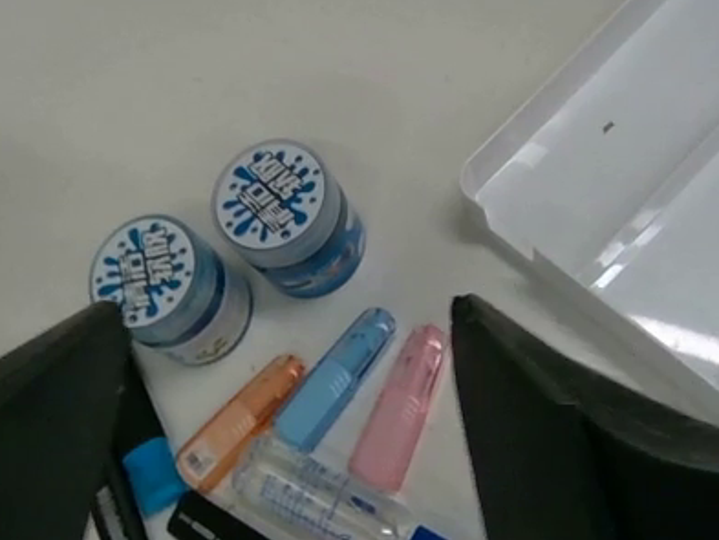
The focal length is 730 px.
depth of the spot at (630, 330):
13 inches
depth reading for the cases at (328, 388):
15 inches
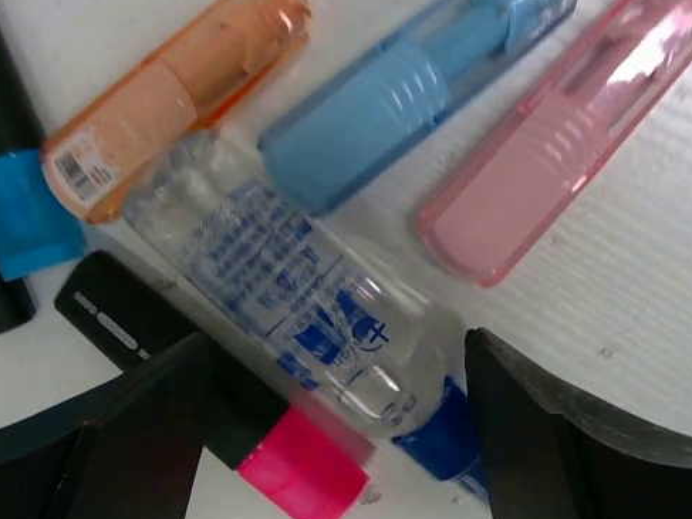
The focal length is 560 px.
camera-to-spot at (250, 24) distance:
5 inches
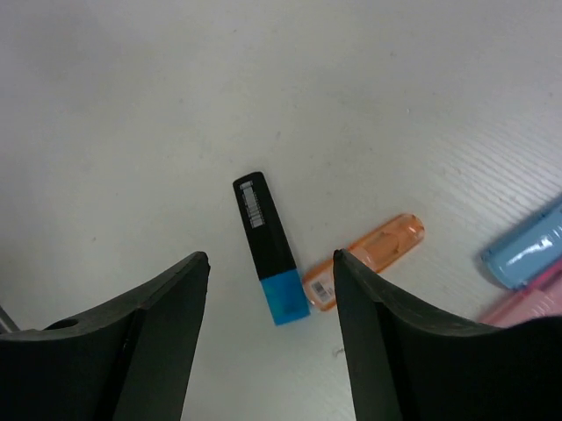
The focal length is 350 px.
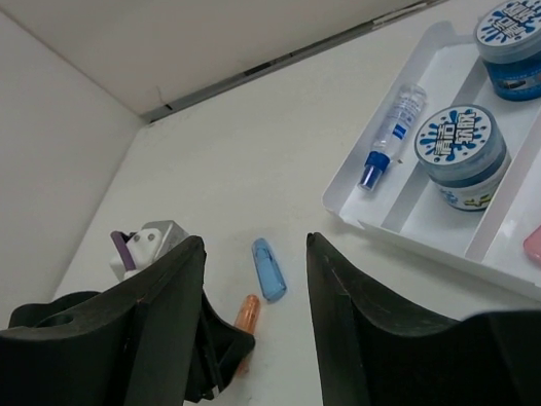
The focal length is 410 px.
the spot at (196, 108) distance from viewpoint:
33 inches
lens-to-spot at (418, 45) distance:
18 inches
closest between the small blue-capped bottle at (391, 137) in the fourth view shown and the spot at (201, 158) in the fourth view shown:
the small blue-capped bottle at (391, 137) in the fourth view shown
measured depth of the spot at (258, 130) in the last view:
25 inches
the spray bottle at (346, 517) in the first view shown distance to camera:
14 inches
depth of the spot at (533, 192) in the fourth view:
13 inches
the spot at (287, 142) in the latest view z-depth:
23 inches
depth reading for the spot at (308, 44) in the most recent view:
27 inches
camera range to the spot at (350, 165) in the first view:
17 inches
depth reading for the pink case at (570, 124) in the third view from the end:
5 inches
